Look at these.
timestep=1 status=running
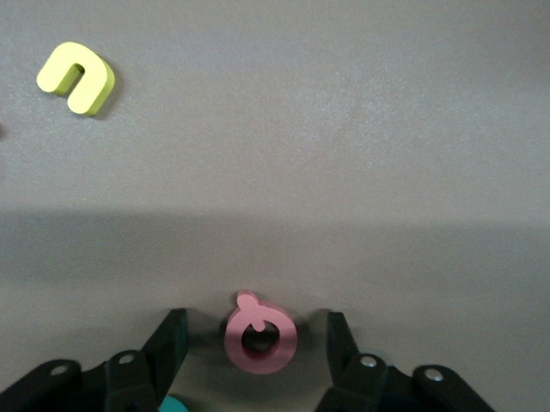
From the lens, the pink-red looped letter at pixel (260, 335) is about 152 millimetres away.
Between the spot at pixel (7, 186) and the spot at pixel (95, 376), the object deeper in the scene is the spot at pixel (7, 186).
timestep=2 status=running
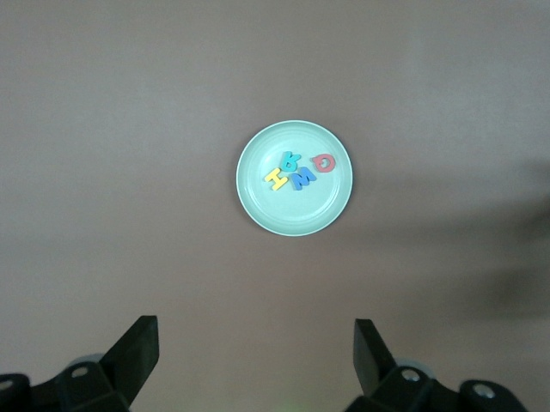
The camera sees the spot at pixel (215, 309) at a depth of 644 millimetres.
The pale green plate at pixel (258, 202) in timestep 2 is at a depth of 596 millimetres.
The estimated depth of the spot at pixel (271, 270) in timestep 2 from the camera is 628 millimetres.
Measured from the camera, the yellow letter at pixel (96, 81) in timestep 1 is 131 millimetres away.
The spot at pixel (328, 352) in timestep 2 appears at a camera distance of 658 millimetres.
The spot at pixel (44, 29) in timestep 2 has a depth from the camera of 554 millimetres.
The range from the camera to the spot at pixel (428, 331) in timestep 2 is 648 millimetres.
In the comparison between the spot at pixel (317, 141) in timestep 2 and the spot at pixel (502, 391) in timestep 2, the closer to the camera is the spot at pixel (502, 391) in timestep 2.
